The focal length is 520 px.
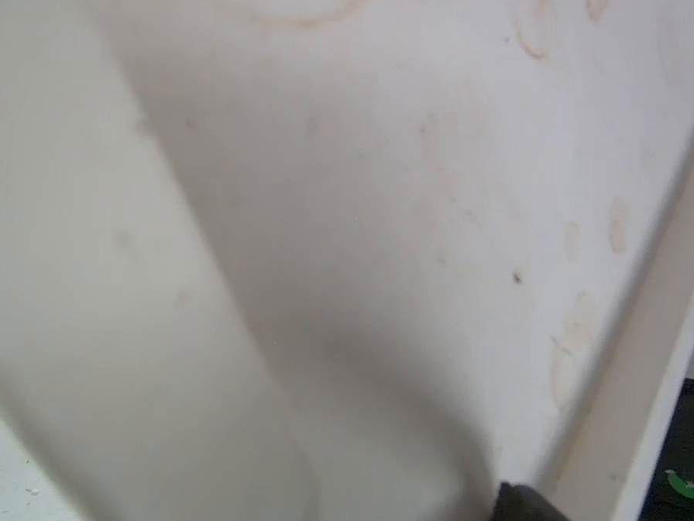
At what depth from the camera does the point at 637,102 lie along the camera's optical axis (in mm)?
170

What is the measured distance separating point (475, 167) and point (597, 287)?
0.063 meters

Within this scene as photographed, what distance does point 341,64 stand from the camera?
77 millimetres

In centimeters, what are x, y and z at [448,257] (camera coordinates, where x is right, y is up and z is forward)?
(1.8, 0.1, 10.3)

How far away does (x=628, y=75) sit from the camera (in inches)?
6.47

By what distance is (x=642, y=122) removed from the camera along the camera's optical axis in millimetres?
174

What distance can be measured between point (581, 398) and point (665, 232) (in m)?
0.070

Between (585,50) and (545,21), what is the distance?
0.072 feet

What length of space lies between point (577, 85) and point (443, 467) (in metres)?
0.092

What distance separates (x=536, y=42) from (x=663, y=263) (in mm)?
86

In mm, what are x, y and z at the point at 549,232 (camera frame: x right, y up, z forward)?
(45, 7, 132)

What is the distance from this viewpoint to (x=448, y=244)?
0.337ft

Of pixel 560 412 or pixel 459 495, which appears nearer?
pixel 459 495

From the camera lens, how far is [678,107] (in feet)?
0.647

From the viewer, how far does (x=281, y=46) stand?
0.068 metres

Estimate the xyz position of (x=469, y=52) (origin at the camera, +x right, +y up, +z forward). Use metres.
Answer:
(0.022, 0.037, 0.104)

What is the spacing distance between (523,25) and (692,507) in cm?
28.8

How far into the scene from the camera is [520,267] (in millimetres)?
123

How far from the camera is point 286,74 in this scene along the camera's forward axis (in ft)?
0.226
